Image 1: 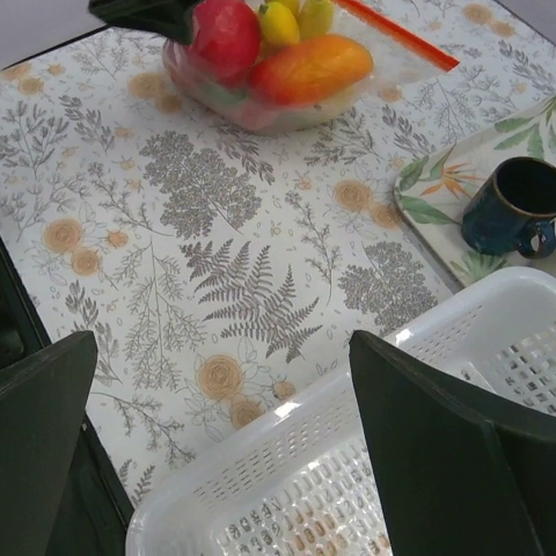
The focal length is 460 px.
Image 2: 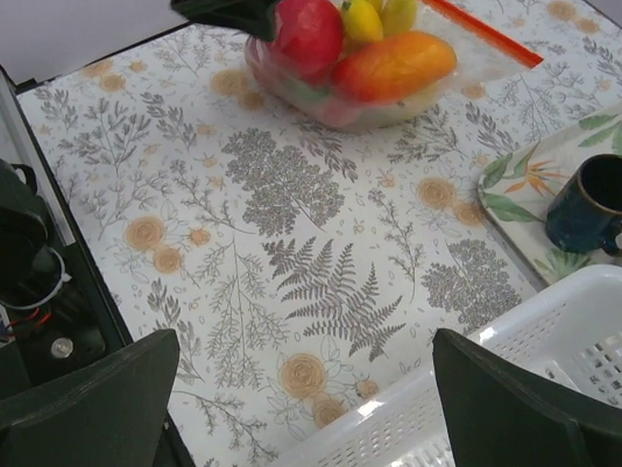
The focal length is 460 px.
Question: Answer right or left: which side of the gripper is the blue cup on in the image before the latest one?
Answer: right

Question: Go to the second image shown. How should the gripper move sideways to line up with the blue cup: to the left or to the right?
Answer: right

